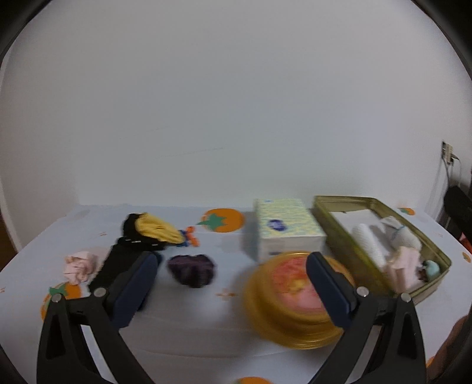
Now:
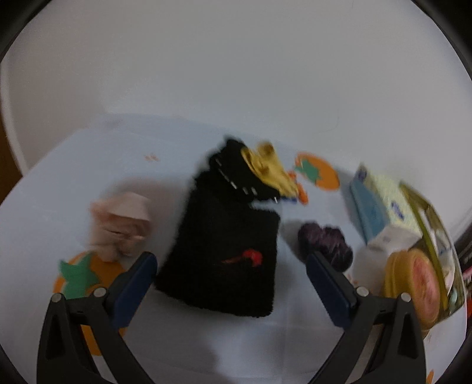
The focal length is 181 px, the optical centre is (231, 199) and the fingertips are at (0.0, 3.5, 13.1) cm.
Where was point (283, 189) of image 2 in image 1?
[165, 238]
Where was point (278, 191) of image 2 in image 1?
[159, 240]
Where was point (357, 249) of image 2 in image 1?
[241, 268]
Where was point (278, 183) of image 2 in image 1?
[157, 235]
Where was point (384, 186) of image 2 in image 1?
[268, 209]
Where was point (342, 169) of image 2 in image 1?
[253, 210]
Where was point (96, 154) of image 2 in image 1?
[70, 234]
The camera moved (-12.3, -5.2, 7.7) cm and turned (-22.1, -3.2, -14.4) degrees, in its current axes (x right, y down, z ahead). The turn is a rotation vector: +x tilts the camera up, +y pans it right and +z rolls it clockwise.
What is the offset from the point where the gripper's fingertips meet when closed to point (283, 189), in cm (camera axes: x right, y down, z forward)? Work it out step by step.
Match in image 1: (165, 238)
Lens distortion: too large to triangulate
Depth by eye ~ 14.7 cm
Right of the camera = (x - centre x) * depth / focal length = (283 - 231) * 14.7 / 181 = 4.2 cm
Down from the camera = (y - centre y) * depth / focal length = (189 - 199) * 14.7 / 181 = -0.8 cm
From the fingertips = (right, down, depth) - fingertips = (4.2, -0.8, 14.7) - (0.0, 3.5, 13.1) = (4.2, -4.3, 1.6) cm
If I closed now, would that point be between the fingertips? no
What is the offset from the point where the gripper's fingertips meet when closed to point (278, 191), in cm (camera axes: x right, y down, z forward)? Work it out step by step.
Match in image 1: (159, 240)
Lens distortion: too large to triangulate
Depth by eye ~ 14.1 cm
Right of the camera = (x - centre x) * depth / focal length = (278 - 231) * 14.1 / 181 = 3.7 cm
Down from the camera = (y - centre y) * depth / focal length = (191 - 199) * 14.1 / 181 = -0.6 cm
From the fingertips = (right, down, depth) - fingertips = (3.7, -0.6, 14.1) - (0.0, 3.5, 13.1) = (3.7, -4.1, 1.0) cm
If I closed now, would that point be between the fingertips? no
